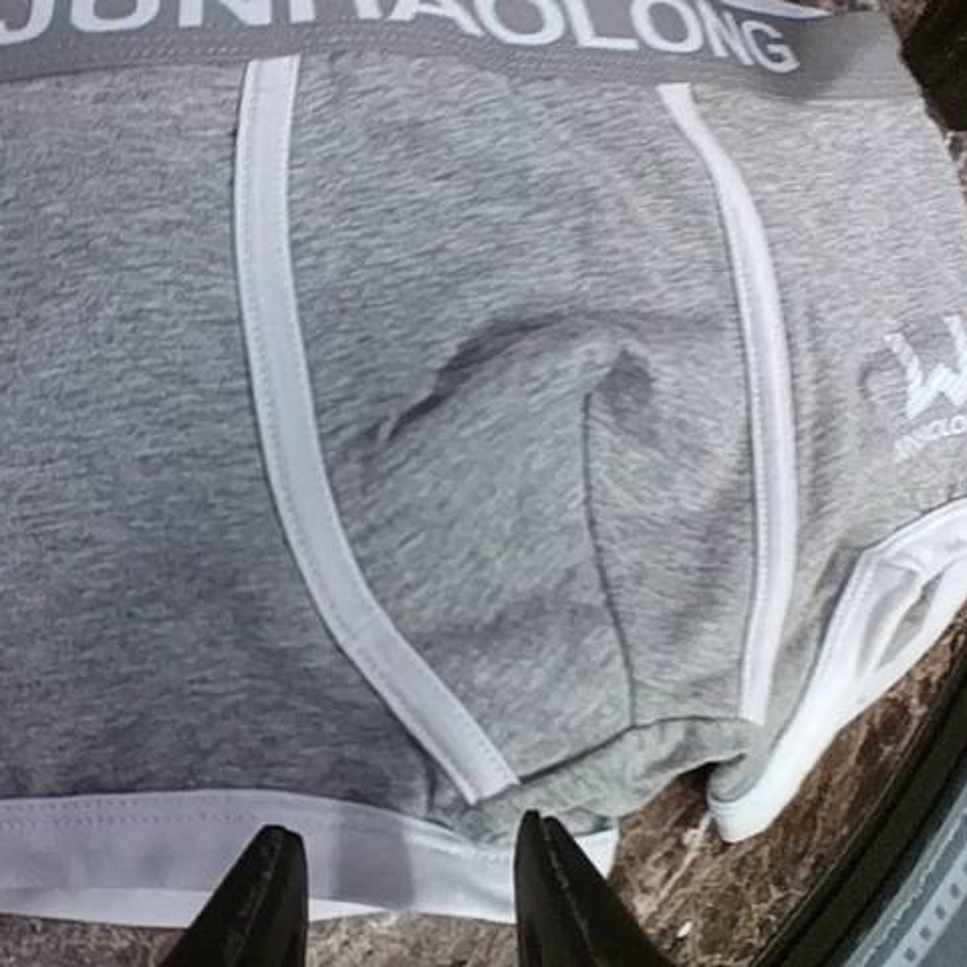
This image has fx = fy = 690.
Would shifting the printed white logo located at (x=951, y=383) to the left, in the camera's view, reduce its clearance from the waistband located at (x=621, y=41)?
Yes.
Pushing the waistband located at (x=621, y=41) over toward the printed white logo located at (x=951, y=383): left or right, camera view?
Right.
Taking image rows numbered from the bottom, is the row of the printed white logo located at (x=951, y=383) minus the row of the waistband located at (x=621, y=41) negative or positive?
Negative.
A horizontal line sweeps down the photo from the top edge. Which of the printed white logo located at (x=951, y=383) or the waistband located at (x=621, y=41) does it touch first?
The waistband.
